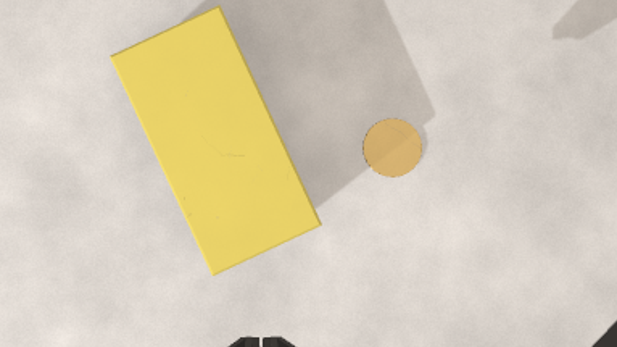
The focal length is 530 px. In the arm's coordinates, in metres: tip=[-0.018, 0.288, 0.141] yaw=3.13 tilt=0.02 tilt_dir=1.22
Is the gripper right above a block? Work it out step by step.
Block: at (216, 141)
Where the gripper would land: (261, 268)
Error right in the image: about -0.017 m
Error up in the image: about 0.057 m
Image right, in the arm's axes = (cos(yaw), sin(yaw)) = (cos(3.13), sin(3.13)) = (-1.000, 0.012)
Image up, in the arm's axes = (-sin(yaw), cos(yaw)) = (-0.012, -1.000)
Move = error right * image right + error up * image up = -0.017 * (-1.000, 0.012) + 0.057 * (-0.012, -1.000) = (0.016, -0.057) m
New position = tip + move = (-0.018, 0.288) + (0.016, -0.057) = (-0.002, 0.231) m
Length of the move = sqrt(0.016^2 + (-0.057)^2) = 0.059 m
Lined up (within 0.02 m)? 0.059 >= 0.02, so no
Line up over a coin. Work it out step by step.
Coin: at (392, 147)
Where the gripper would land: (261, 268)
Error right in the image: about 0.057 m
Error up in the image: about 0.053 m
Image right, in the arm's axes = (cos(yaw), sin(yaw)) = (cos(3.13), sin(3.13)) = (-1.000, 0.012)
Image up, in the arm's axes = (-sin(yaw), cos(yaw)) = (-0.012, -1.000)
Move = error right * image right + error up * image up = 0.057 * (-1.000, 0.012) + 0.053 * (-0.012, -1.000) = (-0.058, -0.052) m
New position = tip + move = (-0.018, 0.288) + (-0.058, -0.052) = (-0.076, 0.236) m
Length of the move = sqrt((-0.058)^2 + (-0.052)^2) = 0.078 m
Lined up already (within 0.02 m)? 0.078 >= 0.02, so no
